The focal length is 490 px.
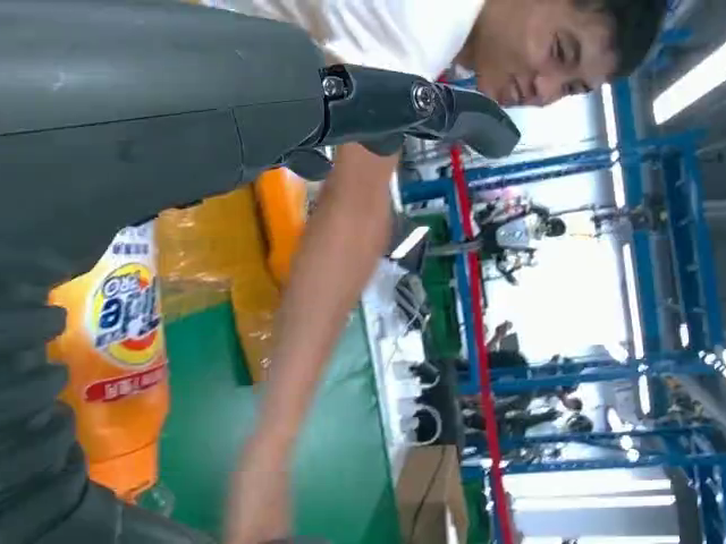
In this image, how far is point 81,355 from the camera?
28.3cm

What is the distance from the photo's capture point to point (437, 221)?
270.3 centimetres

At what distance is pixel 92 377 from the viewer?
0.952 feet

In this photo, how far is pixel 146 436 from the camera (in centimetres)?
33.5

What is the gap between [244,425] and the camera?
0.553 m

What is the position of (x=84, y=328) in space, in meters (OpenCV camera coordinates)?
(-0.155, 0.032, 0.282)

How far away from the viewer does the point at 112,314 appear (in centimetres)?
29.3

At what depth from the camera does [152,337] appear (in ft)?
1.057

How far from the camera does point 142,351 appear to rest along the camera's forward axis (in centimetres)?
31.4

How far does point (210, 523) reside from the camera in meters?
0.476
